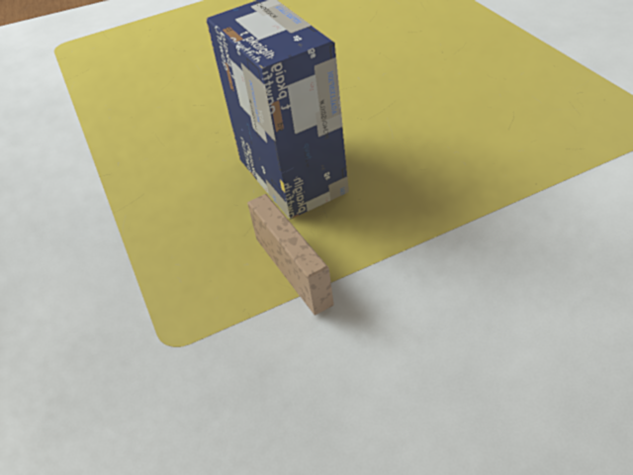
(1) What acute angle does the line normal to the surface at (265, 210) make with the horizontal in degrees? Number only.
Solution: 90
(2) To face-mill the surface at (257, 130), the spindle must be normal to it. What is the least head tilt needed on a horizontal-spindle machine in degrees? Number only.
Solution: 0
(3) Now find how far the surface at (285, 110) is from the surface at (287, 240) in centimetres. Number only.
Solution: 6.1
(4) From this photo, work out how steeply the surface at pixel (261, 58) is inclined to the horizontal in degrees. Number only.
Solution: 1
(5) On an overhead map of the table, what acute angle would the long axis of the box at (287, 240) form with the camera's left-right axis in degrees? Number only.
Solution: 60
